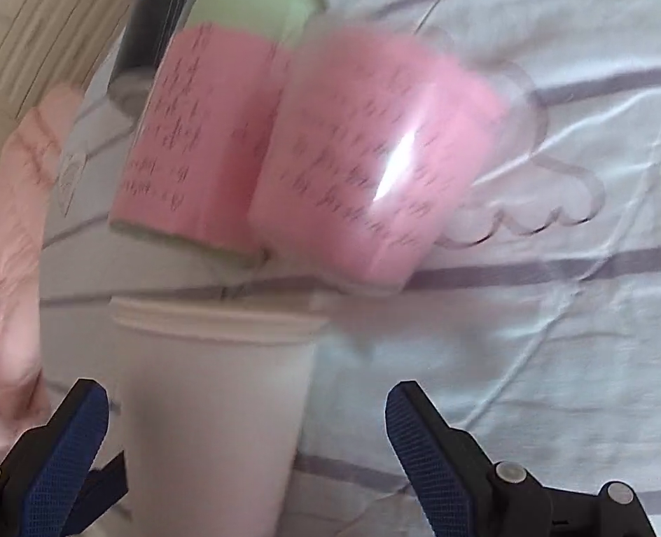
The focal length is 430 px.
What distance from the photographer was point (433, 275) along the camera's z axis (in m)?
0.130

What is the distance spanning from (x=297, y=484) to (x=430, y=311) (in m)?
0.074

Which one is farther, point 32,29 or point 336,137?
point 32,29

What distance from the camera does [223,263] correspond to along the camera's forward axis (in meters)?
0.179

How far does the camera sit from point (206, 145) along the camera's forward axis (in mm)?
143

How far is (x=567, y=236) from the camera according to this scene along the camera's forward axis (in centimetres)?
10.8

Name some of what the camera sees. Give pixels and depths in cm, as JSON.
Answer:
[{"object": "pink label", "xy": [379, 159], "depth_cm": 9.6}, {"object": "cup", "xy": [211, 438], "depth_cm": 10.6}]

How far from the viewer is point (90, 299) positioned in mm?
246

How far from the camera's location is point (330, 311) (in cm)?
14.7

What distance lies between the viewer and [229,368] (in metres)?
0.105

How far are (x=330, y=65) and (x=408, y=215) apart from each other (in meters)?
0.040

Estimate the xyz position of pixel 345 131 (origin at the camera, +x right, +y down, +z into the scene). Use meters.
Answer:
(0.004, -0.031, 0.095)

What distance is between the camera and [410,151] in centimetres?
9.6

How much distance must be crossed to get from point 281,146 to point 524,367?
0.086 metres

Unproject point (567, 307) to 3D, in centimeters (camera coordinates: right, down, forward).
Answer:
(6.5, 1.0, 10.5)

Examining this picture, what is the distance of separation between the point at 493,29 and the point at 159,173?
0.428ft

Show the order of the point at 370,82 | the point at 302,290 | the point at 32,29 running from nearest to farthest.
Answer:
the point at 370,82 → the point at 302,290 → the point at 32,29

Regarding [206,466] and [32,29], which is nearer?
[206,466]
